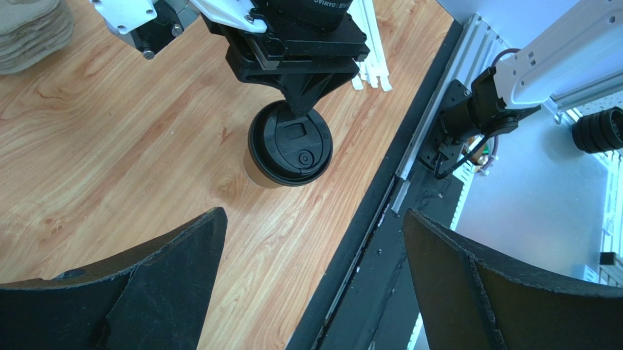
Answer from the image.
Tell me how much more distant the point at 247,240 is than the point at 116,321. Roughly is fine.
31 centimeters
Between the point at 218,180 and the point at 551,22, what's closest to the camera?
the point at 218,180
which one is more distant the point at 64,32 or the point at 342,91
the point at 342,91
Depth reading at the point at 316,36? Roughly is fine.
19 centimeters
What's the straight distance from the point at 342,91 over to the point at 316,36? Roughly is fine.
30 centimeters
